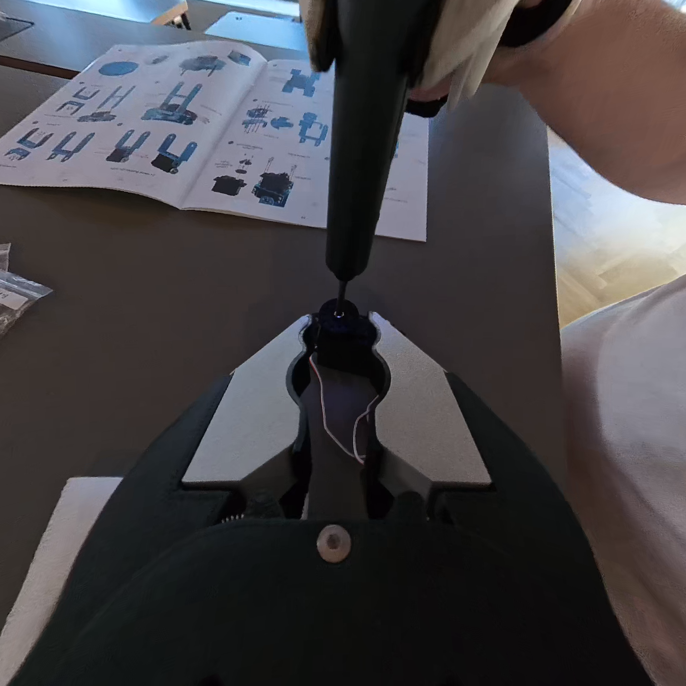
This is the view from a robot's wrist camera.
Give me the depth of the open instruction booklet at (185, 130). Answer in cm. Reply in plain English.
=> The range from the camera to the open instruction booklet at (185, 130) is 28.0 cm.
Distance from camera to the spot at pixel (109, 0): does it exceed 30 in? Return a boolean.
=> True
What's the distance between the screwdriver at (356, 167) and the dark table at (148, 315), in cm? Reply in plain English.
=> The direct distance between the screwdriver at (356, 167) and the dark table at (148, 315) works out to 18.5 cm.
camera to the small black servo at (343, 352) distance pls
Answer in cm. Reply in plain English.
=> In this image, the depth of the small black servo at (343, 352) is roughly 16.6 cm.
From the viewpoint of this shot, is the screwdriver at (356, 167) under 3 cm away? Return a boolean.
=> False
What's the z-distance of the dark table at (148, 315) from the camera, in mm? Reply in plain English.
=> The dark table at (148, 315) appears at a camera distance of 197 mm.
